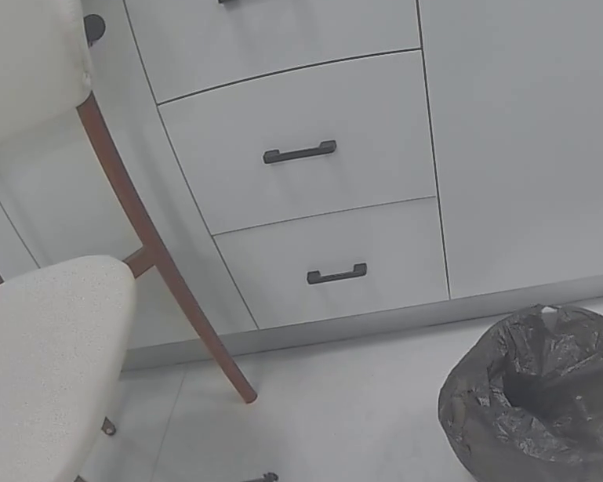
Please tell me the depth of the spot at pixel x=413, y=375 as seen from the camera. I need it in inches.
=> 29.1 inches
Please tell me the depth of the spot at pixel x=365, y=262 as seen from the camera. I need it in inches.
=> 27.4 inches
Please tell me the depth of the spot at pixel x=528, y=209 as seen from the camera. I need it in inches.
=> 23.3 inches
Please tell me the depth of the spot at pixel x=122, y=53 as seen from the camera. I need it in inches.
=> 22.3 inches
